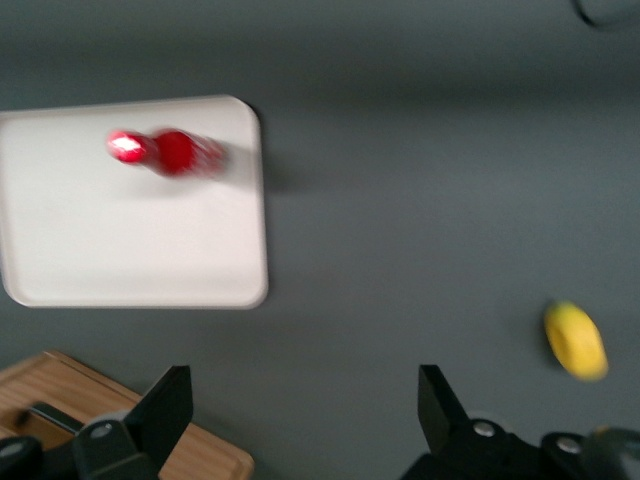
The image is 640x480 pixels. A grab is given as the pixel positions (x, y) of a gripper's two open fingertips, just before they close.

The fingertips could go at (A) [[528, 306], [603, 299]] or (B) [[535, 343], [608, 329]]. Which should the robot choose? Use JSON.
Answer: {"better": "B", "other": "slips"}

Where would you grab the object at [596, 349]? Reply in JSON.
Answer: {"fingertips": [[534, 343], [609, 333]]}

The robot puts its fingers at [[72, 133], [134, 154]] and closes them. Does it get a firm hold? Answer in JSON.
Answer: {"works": false, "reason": "finger_hits_object"}

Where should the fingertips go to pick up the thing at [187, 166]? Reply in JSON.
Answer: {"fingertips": [[149, 109], [154, 191]]}

